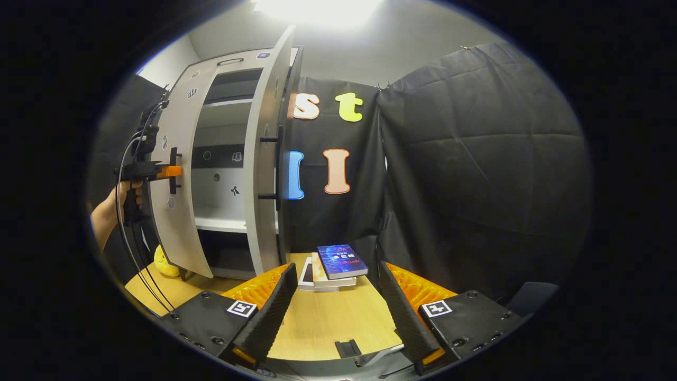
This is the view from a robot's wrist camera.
How far back from the lens is the table seen at column 328, row 323?
Answer: 46.4cm.
I'm wondering how far the table seen at column 328, row 323 is from the spot at pixel column 456, row 100.
Answer: 114.5cm.
what is distance between the spot at pixel column 461, row 201 and the spot at pixel column 350, row 217
Answer: 76.5cm.
Using depth, how far is the spot at pixel column 382, row 162 from the spot at pixel column 251, row 168?
Answer: 101.2cm.
From where the camera is, is the spot at pixel column 461, row 201 the more distant one compared to the spot at pixel column 310, row 210? Answer yes or no.
Answer: No.
Need to know if the spot at pixel column 382, row 162 is further from the camera than the spot at pixel column 456, row 100. Answer yes or no.
Answer: Yes.
How long would a straight line from the spot at pixel column 310, row 210 to the spot at pixel column 389, row 183 be?
Answer: 55.5cm.
the depth at the spot at pixel column 389, row 183?
Answer: 108.9cm.
